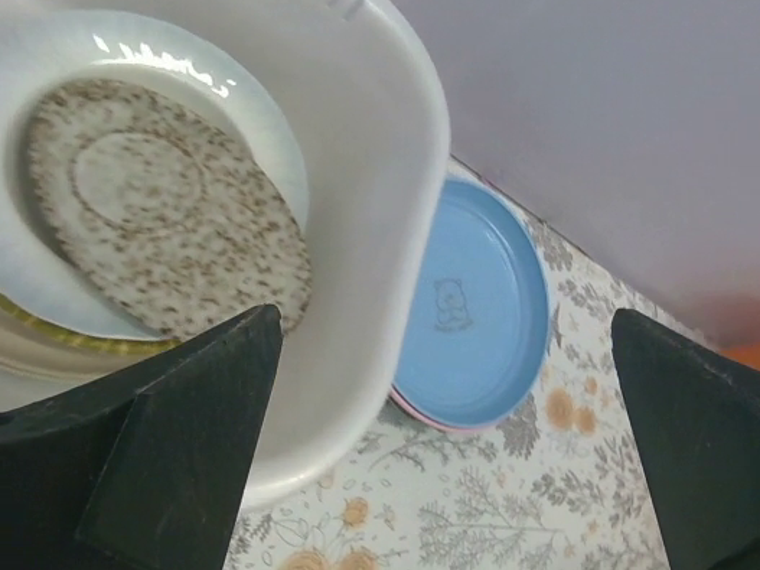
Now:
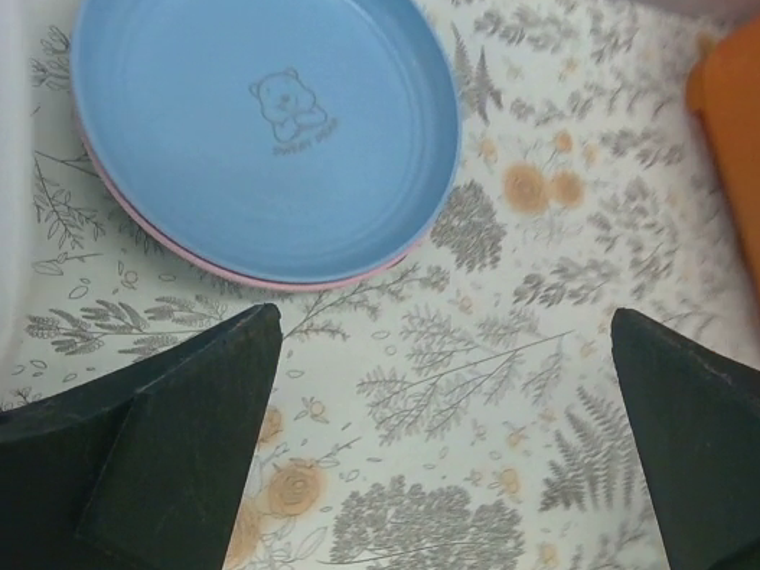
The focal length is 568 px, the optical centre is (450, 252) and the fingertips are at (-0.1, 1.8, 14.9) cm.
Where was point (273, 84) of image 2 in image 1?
[447, 285]
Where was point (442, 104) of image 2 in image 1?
[536, 331]
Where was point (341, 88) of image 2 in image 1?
[480, 301]
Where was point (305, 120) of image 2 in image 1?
[456, 314]
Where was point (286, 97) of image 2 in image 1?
[451, 296]
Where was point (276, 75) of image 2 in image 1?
[450, 281]
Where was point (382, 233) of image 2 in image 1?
[477, 406]
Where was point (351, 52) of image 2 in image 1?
[492, 280]
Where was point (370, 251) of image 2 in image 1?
[470, 415]
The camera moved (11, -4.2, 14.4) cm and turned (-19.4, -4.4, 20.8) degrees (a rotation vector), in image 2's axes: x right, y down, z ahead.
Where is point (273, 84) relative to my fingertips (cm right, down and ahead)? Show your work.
Same point in image 1: (447, 285)
Lens distortion: small
Corrected for the turn = (447, 285) rotated by (19.4, 4.4, -20.8) degrees = (467, 83)
Shift in x = 467 - 273 = 194 px
Pixels from centre = 467 - 450 = 17 px
Depth = (focal length * move right - pixels from centre * move ahead) / shift = (568 * 11 - 17 * 14.4) / 194 = (6248 - 244.8) / 194 = 6003.2 / 194 = 30.9 cm
Right of the camera = (x - centre x) * depth / focal length = (273 - 450) * 30.9 / 568 = -9.6 cm
Down from the camera = (y - centre y) * depth / focal length = (84 - 252) * 30.9 / 568 = -9.1 cm
Offset = (right, down, depth) - fingertips = (-9.6, -9.1, 30.9) - (-0.1, 1.8, 14.9) = (-9.5, -10.9, 16.0) cm
Would closing now pinch that exact spot? no
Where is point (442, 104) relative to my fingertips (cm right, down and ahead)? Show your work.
Same point in image 1: (536, 331)
Lens distortion: small
Corrected for the turn = (536, 331) rotated by (19.4, 4.4, -20.8) degrees = (571, 95)
Shift in x = 571 - 442 = 129 px
Pixels from centre = 571 - 450 = 121 px
Depth = (focal length * move right - pixels from centre * move ahead) / shift = (568 * 11 - 121 * 14.4) / 129 = (6248 - 1742.4) / 129 = 4505.6 / 129 = 34.9 cm
Right of the camera = (x - centre x) * depth / focal length = (442 - 450) * 34.9 / 568 = -0.5 cm
Down from the camera = (y - centre y) * depth / focal length = (104 - 252) * 34.9 / 568 = -9.1 cm
Offset = (right, down, depth) - fingertips = (-0.5, -9.1, 34.9) - (-0.1, 1.8, 14.9) = (-0.4, -10.9, 20.0) cm
Would closing now pinch that exact spot? no
